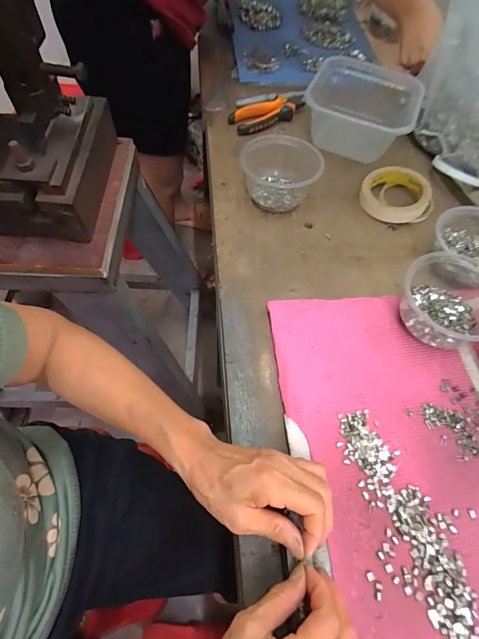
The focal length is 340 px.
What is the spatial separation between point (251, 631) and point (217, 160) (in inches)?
22.20

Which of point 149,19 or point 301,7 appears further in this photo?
point 301,7

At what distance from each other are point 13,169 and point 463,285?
1.940ft

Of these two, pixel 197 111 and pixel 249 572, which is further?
pixel 197 111

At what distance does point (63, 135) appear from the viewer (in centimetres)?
47.5

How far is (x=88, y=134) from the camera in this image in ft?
1.590

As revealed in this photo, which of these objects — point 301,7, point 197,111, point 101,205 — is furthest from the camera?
point 197,111

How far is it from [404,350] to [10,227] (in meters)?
0.549

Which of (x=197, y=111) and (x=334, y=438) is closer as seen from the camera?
(x=334, y=438)

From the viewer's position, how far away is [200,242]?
1.352 m

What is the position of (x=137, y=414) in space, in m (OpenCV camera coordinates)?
(-0.095, 0.089, 0.315)

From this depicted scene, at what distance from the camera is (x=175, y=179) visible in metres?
0.878

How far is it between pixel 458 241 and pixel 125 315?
536 mm

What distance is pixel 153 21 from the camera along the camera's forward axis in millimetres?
588

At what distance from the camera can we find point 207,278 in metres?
1.226

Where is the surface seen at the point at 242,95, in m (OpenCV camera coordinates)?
(0.006, -0.409, 0.620)

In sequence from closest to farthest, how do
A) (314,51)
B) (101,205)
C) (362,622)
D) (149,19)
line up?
(362,622)
(101,205)
(149,19)
(314,51)

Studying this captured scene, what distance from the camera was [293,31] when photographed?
29.02 inches

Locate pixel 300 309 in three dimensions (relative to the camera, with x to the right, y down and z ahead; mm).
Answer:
(75, -12, 416)

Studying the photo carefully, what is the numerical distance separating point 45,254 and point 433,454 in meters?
0.552

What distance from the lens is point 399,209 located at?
0.494 meters

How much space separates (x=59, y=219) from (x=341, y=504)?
1.594 feet

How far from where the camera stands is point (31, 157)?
432 millimetres
